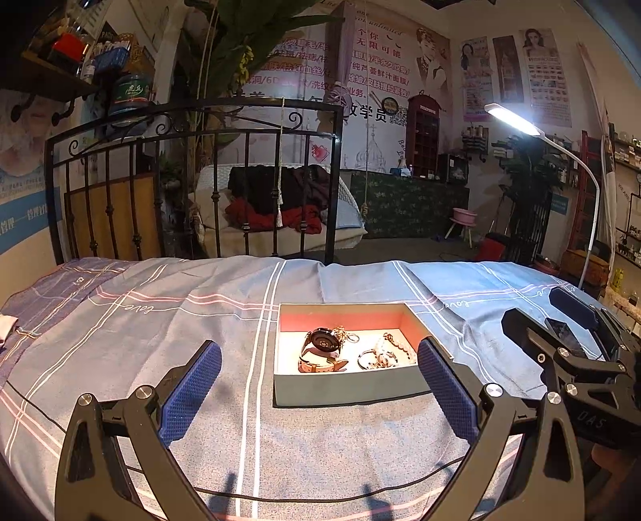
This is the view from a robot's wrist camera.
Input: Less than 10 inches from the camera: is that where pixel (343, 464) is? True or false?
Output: True.
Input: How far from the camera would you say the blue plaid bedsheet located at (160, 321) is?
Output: About 13.2 inches.
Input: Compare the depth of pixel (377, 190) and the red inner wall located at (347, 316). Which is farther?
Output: Pixel (377, 190).
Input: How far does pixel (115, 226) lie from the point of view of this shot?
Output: About 27.3 inches.
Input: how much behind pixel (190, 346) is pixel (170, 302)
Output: About 3.5 inches.
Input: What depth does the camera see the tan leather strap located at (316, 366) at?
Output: About 10.8 inches.
